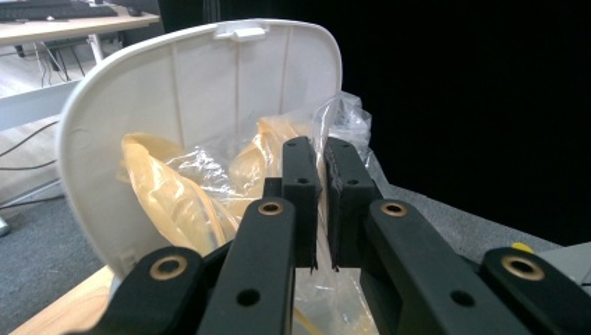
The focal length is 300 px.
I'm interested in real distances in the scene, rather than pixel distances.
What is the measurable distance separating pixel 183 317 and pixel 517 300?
0.191ft

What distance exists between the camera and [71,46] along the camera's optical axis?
7.442 ft

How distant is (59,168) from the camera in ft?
0.353

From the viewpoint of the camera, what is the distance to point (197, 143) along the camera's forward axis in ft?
0.497

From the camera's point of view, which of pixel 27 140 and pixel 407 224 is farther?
pixel 27 140

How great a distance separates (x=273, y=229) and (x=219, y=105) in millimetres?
103

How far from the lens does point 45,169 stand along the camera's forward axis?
1.578 meters

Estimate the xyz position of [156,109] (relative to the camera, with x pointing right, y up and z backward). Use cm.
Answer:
(-5.9, 2.5, -12.8)

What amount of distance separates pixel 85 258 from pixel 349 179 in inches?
55.51

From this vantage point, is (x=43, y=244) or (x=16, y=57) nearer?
(x=43, y=244)

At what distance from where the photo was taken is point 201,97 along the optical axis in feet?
0.469

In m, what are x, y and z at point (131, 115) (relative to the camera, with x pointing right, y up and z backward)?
(-0.066, 0.021, -0.121)

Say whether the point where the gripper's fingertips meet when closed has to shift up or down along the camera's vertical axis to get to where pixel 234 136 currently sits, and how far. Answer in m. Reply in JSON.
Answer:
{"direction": "up", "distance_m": 0.020}

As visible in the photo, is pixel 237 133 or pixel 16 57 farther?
pixel 16 57

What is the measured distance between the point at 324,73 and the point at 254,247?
6.33 inches

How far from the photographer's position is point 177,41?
0.393 feet

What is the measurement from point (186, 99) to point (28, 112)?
1.832m

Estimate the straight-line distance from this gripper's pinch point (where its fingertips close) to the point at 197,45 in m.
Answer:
0.076

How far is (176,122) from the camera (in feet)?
0.456

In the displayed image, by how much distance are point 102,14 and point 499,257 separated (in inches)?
68.74

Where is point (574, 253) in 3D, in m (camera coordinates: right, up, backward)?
(0.283, -0.086, -0.304)

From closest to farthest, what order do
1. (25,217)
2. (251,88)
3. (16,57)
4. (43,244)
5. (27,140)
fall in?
(251,88)
(43,244)
(25,217)
(27,140)
(16,57)

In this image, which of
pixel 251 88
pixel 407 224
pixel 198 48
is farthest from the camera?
pixel 251 88

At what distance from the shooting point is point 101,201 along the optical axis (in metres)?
0.126

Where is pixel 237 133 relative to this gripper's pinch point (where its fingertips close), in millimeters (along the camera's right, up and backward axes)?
(-43, 21, -60)

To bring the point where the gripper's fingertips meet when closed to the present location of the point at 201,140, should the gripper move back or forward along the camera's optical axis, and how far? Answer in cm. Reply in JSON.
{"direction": "forward", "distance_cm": 4.2}

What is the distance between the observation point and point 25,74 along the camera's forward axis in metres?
2.530
